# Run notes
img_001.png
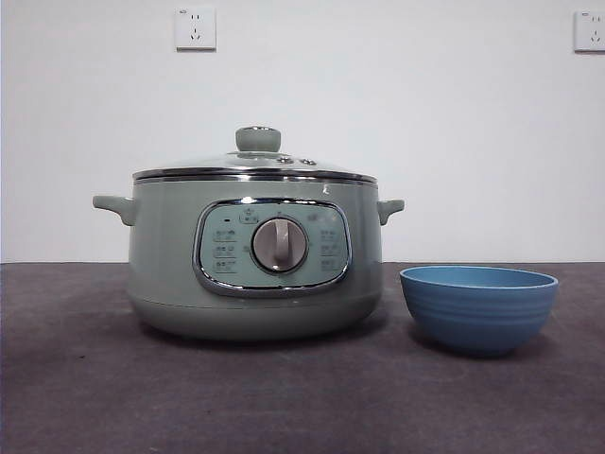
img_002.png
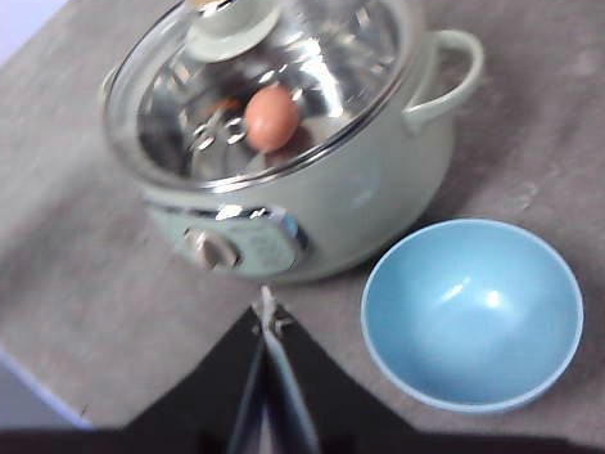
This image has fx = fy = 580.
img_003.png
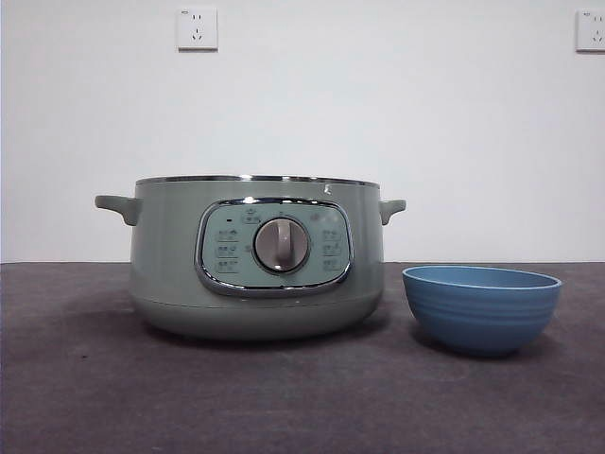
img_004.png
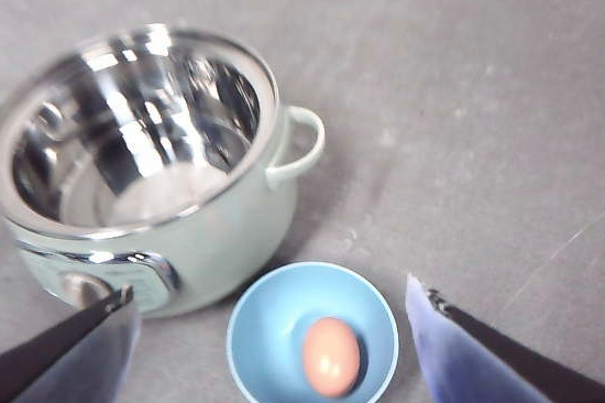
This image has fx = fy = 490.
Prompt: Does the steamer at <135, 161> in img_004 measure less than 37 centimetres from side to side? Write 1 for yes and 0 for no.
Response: 1

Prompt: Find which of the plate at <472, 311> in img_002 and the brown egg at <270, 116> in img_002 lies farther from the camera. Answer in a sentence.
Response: Of the plate at <472, 311> in img_002 and the brown egg at <270, 116> in img_002, the more distant from the viewpoint is the brown egg.

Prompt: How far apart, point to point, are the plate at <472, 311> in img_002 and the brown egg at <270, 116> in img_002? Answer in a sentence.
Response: Taking depth into account, the plate at <472, 311> in img_002 and the brown egg at <270, 116> in img_002 are 20.2 centimetres apart.

